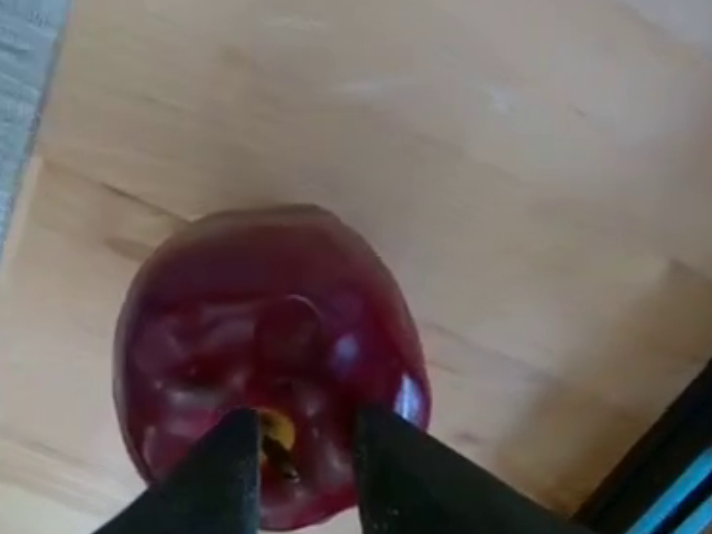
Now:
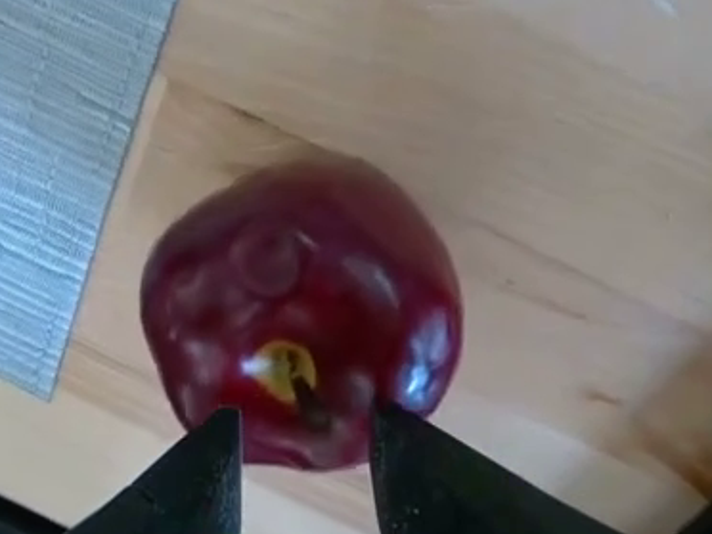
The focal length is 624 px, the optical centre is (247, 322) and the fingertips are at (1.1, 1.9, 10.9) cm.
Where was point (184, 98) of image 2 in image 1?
[62, 178]
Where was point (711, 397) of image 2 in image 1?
[559, 431]
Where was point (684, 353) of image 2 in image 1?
[536, 396]
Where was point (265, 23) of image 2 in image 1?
[136, 108]
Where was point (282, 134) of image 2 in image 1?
[159, 212]
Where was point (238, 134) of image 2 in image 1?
[118, 212]
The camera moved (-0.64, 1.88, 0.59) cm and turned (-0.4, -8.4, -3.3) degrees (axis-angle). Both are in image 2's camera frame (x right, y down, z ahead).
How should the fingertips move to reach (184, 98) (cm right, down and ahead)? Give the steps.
In image 1: (62, 178)
Lens distortion: small
With the camera's turn undone = (62, 178) rotated by (0.4, 8.4, 3.3) degrees = (166, 170)
Disparity in y = 170 - 98 = 72 px
Pixels from centre = 170 - 322 = -152 px
Depth = (focal length * move down - pixels from centre * move ahead) / disparity = (624 * 1.88 - (-152) * 0.59) / 72 = (1173.12 - (-89.68)) / 72 = 1262.8 / 72 = 17.5 cm
Right of the camera = (x - centre x) * depth / focal length = (184 - 247) * 17.5 / 624 = -1.8 cm
Down from the camera = (y - centre y) * depth / focal length = (98 - 322) * 17.5 / 624 = -6.3 cm
Offset = (right, down, depth) - fingertips = (-1.8, -6.3, 17.5) - (1.1, 1.9, 10.9) = (-2.9, -8.2, 6.6) cm
Would closing now pinch that exact spot? no
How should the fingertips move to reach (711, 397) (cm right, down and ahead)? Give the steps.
In image 1: (559, 431)
Lens distortion: small
With the camera's turn undone = (559, 431) rotated by (0.4, 8.4, 3.3) degrees = (675, 458)
Disparity in y = 458 - 397 = 61 px
Pixels from centre = 458 - 322 = 136 px
Depth = (focal length * move down - pixels from centre * move ahead) / disparity = (624 * 1.88 - 136 * 0.59) / 61 = (1173.12 - 80.24) / 61 = 1092.88 / 61 = 17.9 cm
Right of the camera ~ 13.5 cm
Down from the camera ~ 2.2 cm
Offset = (right, down, depth) - fingertips = (13.5, 2.2, 17.9) - (1.1, 1.9, 10.9) = (12.4, 0.3, 7.0) cm
Would closing now pinch that exact spot? no
